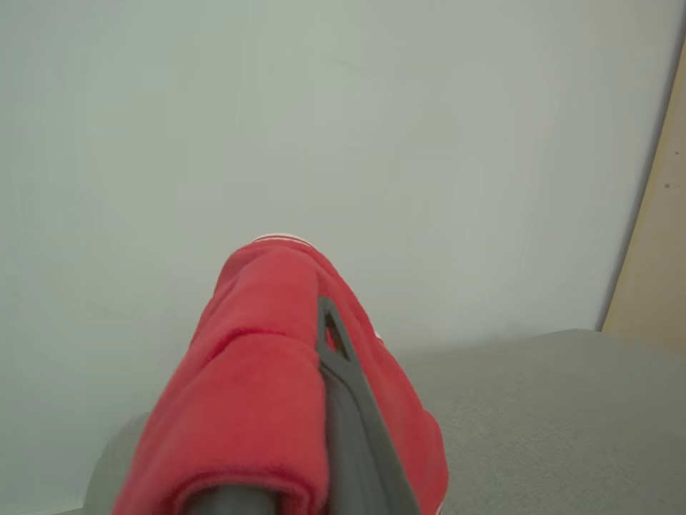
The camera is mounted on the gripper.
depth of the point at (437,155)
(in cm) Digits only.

67.4

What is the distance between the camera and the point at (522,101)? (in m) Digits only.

0.718

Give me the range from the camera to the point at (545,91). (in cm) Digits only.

73.6

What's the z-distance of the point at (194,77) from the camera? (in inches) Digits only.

19.2

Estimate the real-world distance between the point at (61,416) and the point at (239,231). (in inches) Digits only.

16.3

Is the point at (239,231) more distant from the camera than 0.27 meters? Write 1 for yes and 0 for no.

1

